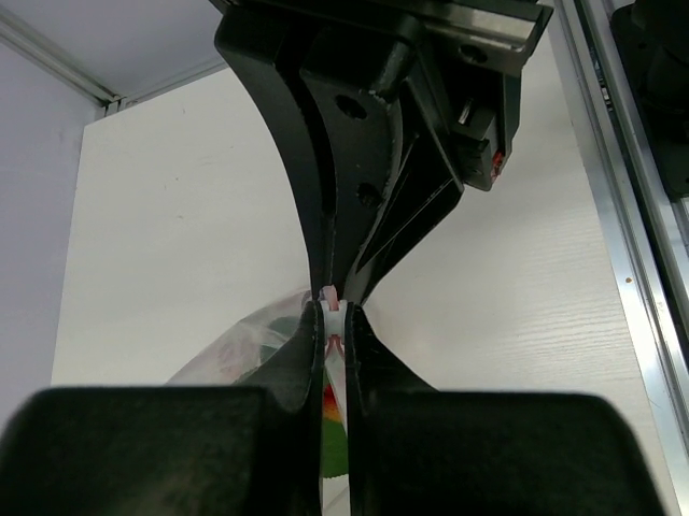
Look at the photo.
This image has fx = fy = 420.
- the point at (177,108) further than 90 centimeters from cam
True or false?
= False.
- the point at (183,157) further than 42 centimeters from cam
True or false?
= True.
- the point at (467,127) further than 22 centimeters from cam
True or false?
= False.
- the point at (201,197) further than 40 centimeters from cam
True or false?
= True.
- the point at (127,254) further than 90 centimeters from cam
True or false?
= False.
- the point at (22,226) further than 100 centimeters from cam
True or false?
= False.
